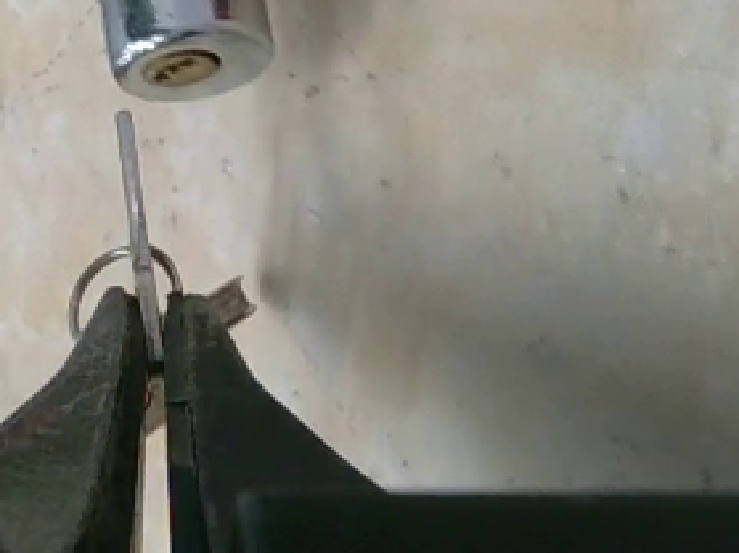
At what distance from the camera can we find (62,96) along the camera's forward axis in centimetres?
24.5

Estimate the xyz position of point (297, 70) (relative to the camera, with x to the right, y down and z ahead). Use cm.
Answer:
(-1.2, -3.4, 17.0)

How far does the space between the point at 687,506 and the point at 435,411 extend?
4.48 inches

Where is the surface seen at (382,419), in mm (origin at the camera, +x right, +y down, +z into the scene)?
(1, 21, 160)

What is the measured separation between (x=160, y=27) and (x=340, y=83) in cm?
3.1

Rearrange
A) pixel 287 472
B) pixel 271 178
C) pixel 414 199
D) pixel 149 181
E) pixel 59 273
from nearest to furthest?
1. pixel 287 472
2. pixel 414 199
3. pixel 271 178
4. pixel 149 181
5. pixel 59 273

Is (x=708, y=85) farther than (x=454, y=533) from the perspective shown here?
Yes

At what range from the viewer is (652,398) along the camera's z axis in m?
0.124

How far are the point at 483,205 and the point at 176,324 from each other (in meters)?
0.044

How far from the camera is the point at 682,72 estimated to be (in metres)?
0.117

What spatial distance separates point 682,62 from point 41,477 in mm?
80

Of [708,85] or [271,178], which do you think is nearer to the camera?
[708,85]

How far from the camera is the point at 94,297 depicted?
0.237 meters

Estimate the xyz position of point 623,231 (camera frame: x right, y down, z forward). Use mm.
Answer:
(28, -5, 125)

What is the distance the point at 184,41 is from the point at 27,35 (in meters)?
0.134

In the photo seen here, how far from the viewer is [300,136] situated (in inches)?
6.72

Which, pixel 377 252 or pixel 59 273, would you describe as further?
pixel 59 273

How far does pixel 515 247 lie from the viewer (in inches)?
5.42

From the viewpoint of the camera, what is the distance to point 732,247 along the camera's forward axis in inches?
4.53

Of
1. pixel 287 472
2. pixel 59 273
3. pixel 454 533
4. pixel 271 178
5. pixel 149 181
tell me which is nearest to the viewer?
pixel 454 533

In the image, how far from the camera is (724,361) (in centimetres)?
11.7

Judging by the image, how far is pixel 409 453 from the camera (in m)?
0.156
